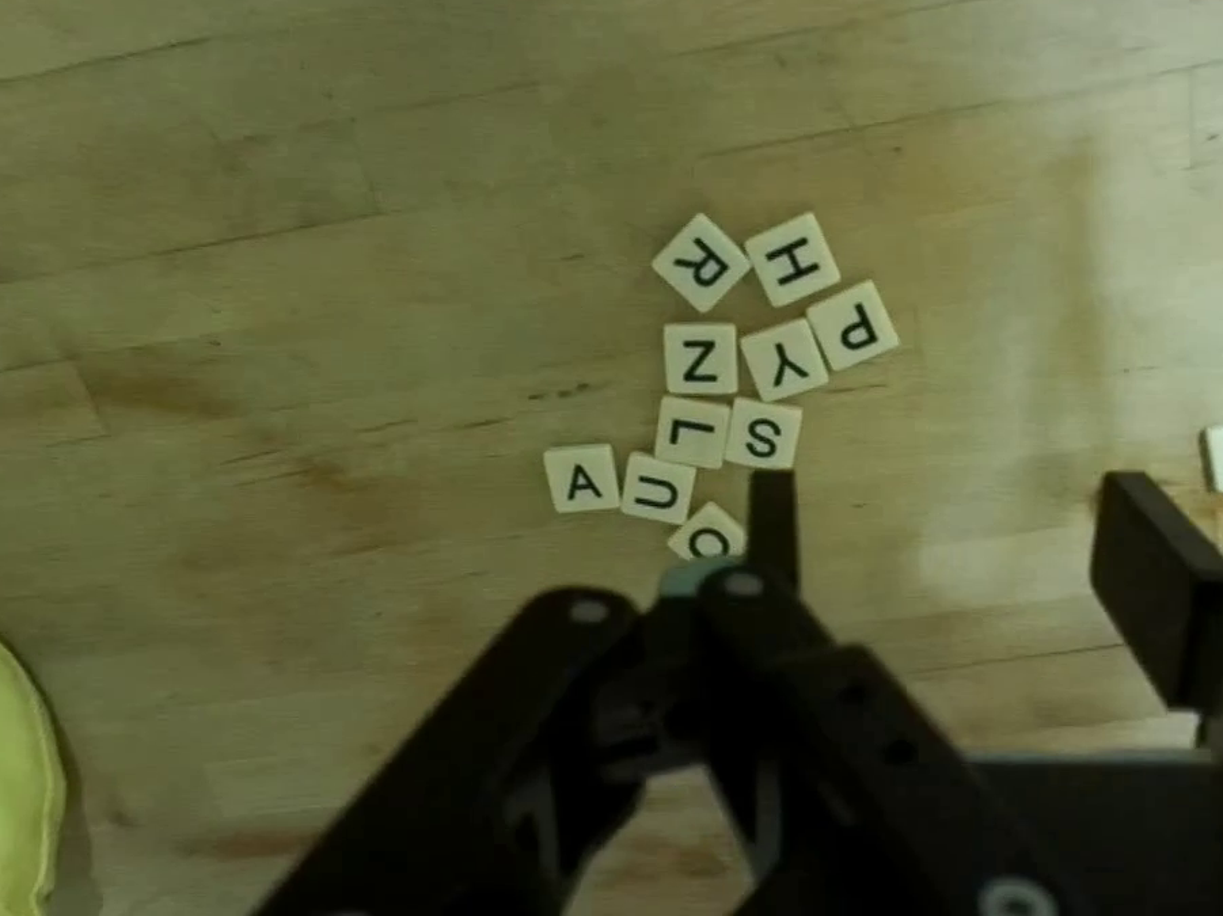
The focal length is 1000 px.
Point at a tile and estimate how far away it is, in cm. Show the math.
Location: (793, 262)
Endpoints: (776, 226), (808, 296)
Apparent span = √((808 - 776)² + (296 - 226)²) = 77 px
True span ≈ 1.9 cm
Distance from the camera = focal length × true span / apparent span = 1000 × 1.9 / 77 = 24.7 cm
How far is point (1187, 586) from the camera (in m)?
0.131
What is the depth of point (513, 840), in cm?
8.7
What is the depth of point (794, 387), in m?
0.263
